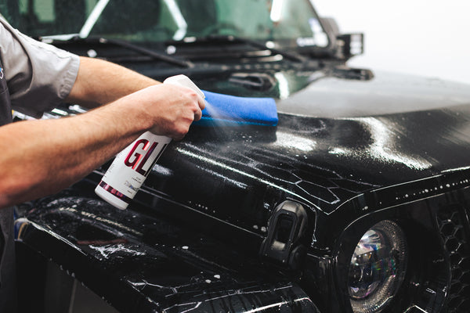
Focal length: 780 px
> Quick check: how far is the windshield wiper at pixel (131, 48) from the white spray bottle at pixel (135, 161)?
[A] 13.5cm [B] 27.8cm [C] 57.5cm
C
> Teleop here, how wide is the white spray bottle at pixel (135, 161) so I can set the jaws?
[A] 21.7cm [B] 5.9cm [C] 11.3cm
B
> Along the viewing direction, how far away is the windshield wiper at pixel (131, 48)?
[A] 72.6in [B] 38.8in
A
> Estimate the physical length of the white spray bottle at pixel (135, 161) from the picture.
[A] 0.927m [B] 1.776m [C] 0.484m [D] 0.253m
D
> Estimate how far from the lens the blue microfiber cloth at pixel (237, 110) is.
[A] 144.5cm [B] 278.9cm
A
